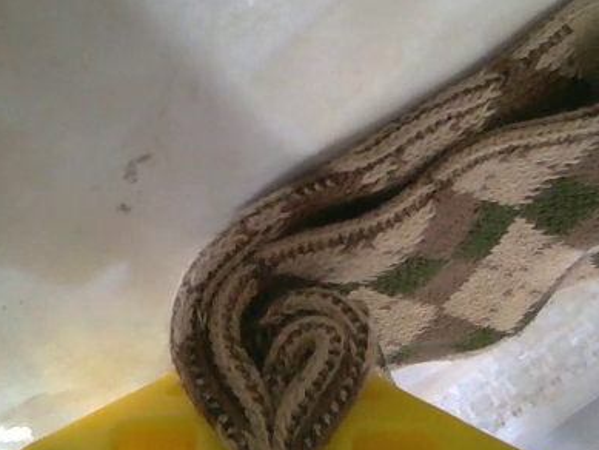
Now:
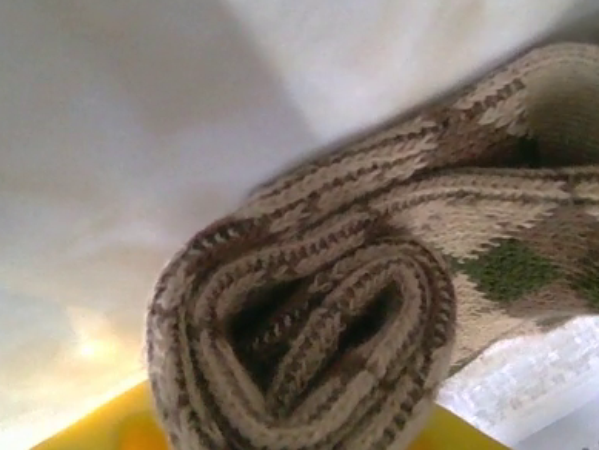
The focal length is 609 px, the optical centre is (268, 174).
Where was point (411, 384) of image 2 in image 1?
moved
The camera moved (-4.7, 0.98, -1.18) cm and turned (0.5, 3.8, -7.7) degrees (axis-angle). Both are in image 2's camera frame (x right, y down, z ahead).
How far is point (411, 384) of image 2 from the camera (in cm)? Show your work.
Same point in image 1: it moved, so can't triangulate
Depth: about 6.7 cm
